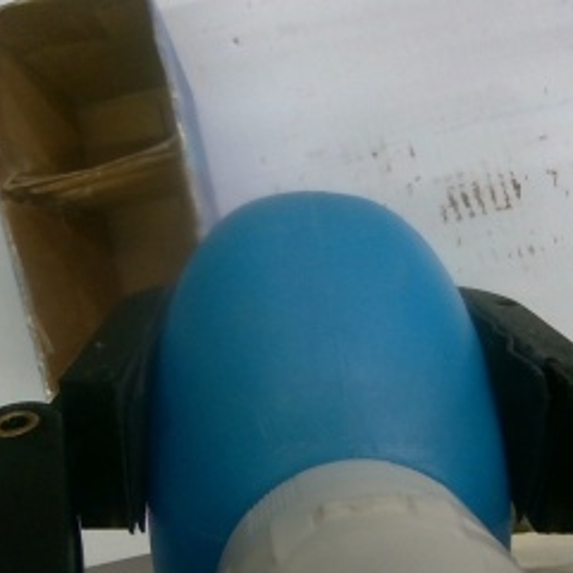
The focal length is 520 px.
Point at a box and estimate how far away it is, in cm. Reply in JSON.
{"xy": [82, 101], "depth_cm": 42.0}
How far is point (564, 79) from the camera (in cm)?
43.7
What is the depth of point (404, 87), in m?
0.43
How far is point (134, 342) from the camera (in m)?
0.08
